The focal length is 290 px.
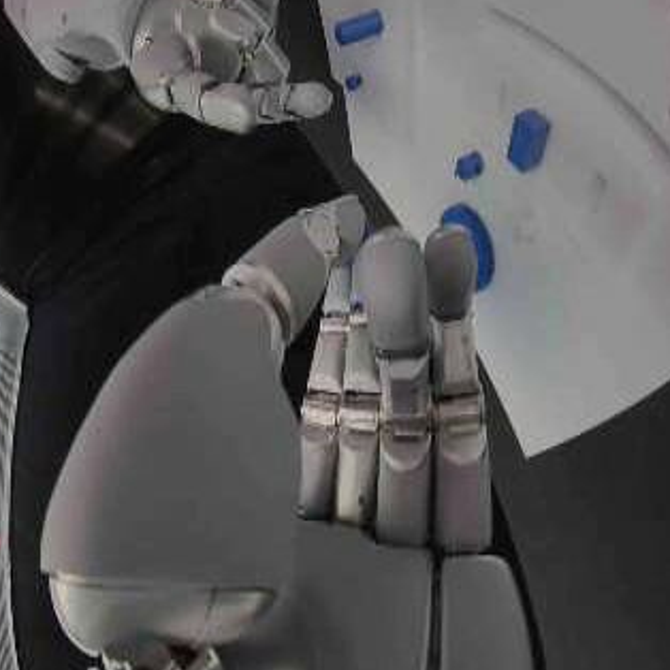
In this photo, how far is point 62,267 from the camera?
3.752ft

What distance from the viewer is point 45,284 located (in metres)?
1.146

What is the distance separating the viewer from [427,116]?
0.214 meters

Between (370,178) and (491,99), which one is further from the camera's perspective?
(370,178)

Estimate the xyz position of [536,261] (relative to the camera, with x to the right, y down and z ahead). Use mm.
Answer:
(133, -39, 167)

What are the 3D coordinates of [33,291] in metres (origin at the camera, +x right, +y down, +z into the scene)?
(-1.807, -0.250, 1.132)

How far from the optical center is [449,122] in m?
0.193

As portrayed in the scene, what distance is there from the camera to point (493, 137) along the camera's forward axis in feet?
0.514

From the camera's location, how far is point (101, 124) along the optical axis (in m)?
0.805

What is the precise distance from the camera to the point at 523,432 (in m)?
0.242

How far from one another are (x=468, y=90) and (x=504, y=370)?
0.184 meters

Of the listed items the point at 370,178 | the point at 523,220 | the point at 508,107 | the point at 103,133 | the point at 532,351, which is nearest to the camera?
the point at 508,107

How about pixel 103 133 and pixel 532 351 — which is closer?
pixel 532 351

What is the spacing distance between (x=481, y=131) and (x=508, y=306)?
10.7cm

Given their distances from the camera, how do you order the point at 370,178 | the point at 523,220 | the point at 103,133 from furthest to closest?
the point at 103,133 > the point at 370,178 > the point at 523,220

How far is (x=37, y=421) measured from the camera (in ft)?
2.636

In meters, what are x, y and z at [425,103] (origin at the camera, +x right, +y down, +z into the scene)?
(0.079, -0.149, 0.208)

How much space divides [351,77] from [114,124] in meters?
1.151

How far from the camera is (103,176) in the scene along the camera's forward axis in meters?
0.936

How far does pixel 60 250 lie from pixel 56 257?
60 mm

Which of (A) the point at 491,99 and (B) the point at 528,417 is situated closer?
(A) the point at 491,99

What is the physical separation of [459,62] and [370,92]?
15.4cm

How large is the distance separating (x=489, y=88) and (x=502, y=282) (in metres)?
0.115
